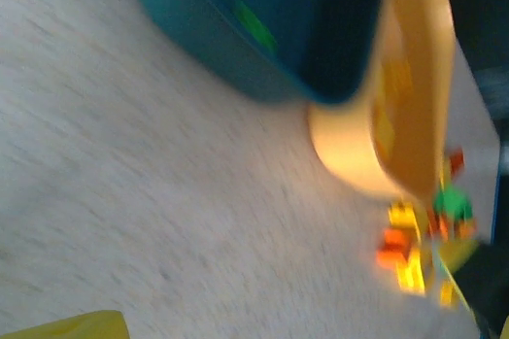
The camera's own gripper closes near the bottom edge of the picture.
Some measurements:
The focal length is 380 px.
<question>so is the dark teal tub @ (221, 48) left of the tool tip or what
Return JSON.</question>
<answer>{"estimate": true}</answer>
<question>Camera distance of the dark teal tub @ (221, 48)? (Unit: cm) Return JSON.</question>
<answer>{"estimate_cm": 20.2}</answer>
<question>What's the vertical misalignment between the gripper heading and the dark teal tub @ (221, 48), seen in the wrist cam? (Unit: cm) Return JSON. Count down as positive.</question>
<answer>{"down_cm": -5.0}</answer>
